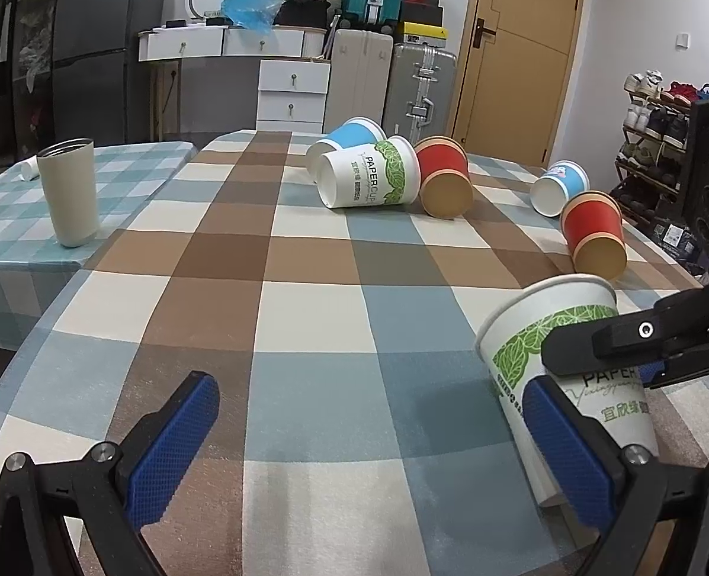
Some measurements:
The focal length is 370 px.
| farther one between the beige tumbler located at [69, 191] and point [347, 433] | beige tumbler located at [69, 191] |
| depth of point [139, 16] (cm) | 143.9 |
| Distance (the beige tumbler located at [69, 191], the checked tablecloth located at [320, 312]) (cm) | 41.1 |
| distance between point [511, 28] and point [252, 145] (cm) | 297.2 |
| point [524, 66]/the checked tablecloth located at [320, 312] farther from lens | point [524, 66] |
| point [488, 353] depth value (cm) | 16.6 |
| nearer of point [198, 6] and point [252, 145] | point [252, 145] |
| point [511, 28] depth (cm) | 229.4 |
